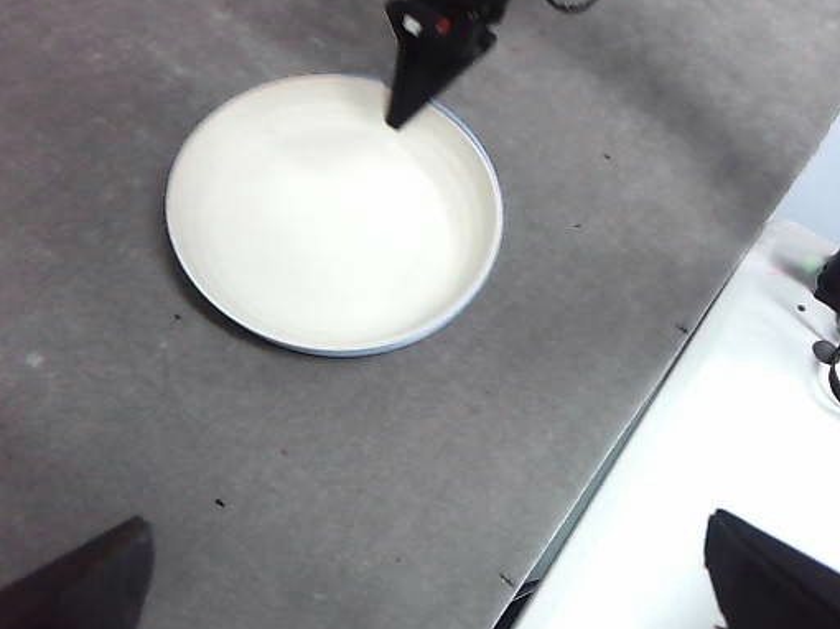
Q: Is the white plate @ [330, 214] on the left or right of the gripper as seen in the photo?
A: left
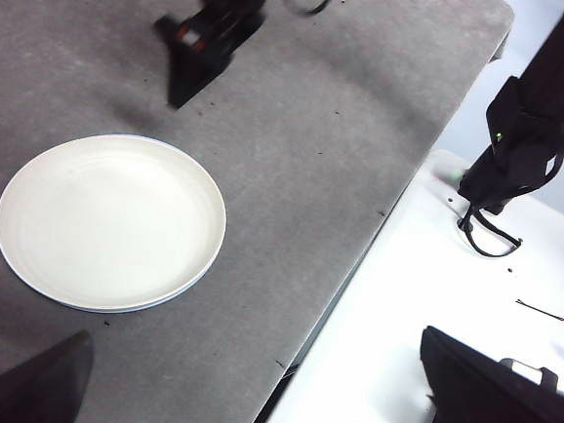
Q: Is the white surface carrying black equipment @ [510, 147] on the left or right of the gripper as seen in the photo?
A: right
